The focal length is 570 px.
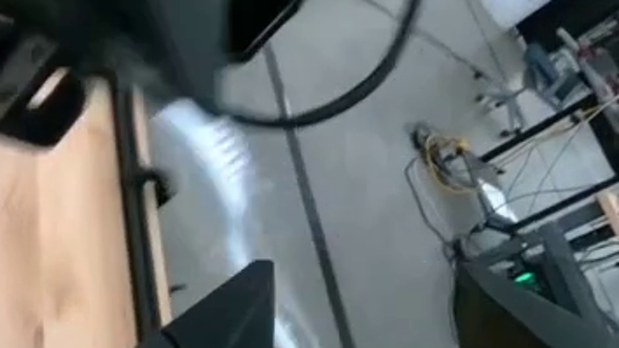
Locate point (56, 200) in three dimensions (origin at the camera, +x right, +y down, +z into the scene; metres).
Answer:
(-0.265, 0.028, 0.594)

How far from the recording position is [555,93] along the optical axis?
15.054ft

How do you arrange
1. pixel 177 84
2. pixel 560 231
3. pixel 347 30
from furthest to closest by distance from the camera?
1. pixel 347 30
2. pixel 560 231
3. pixel 177 84

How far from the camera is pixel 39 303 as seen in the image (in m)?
0.528

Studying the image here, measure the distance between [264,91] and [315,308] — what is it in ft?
3.419

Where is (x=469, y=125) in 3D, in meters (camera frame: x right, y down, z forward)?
(1.255, -0.382, 4.466)

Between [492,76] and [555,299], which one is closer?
[555,299]

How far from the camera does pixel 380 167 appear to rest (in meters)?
3.129

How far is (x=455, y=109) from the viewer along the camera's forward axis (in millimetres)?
4417

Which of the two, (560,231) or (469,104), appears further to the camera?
(469,104)

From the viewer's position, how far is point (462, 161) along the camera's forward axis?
3839mm

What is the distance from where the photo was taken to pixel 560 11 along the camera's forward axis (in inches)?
238.27

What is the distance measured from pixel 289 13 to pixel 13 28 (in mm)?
102

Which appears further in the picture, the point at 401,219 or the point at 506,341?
the point at 401,219

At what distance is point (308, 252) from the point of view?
229.9 cm

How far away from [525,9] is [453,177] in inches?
129.88

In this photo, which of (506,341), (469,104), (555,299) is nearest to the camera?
(506,341)

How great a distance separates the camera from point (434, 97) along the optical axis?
4.207 m

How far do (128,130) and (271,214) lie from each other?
157.6cm

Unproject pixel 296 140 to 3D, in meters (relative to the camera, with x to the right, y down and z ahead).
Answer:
(-0.061, -0.152, 2.642)

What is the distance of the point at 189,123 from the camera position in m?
0.137

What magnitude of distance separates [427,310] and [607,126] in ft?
4.709

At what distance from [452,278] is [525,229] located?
0.660 meters
